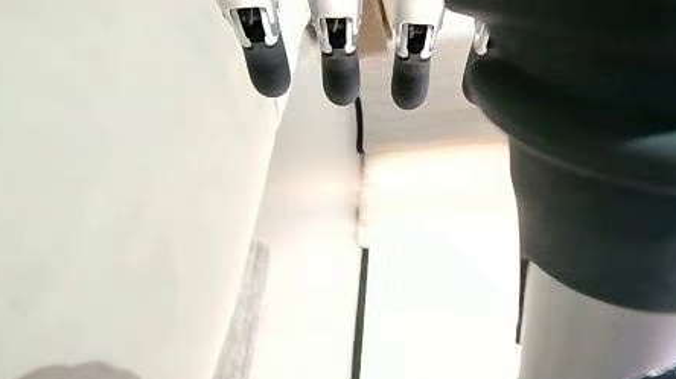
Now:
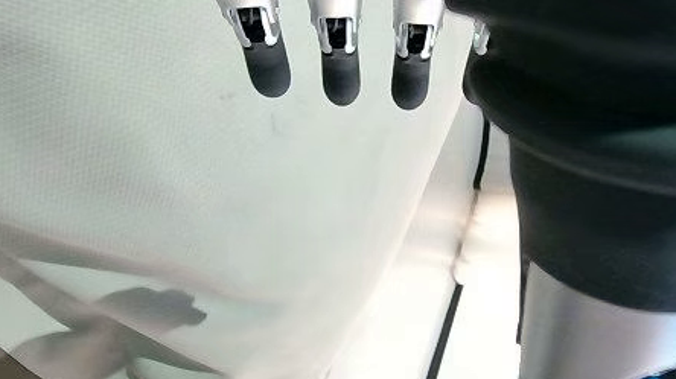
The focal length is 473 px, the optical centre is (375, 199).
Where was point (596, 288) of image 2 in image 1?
on the gripper
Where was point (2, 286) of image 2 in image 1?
out of view
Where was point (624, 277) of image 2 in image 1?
on the gripper
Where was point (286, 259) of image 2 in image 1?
[71, 374]
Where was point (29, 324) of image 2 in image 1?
out of view
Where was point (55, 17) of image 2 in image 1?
out of view
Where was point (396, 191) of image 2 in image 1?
[213, 234]
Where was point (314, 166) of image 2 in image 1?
[69, 268]
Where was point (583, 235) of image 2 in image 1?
on the gripper
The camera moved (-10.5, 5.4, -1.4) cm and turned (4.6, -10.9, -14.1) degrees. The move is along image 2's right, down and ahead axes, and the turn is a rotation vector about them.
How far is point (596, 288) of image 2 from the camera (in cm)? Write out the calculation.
In image 1: it moves with the camera, so can't triangulate
Depth by eye ≈ 6.2 cm
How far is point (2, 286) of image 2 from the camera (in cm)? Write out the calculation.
In image 1: out of view, so can't triangulate
Depth by eye ≈ 33.0 cm
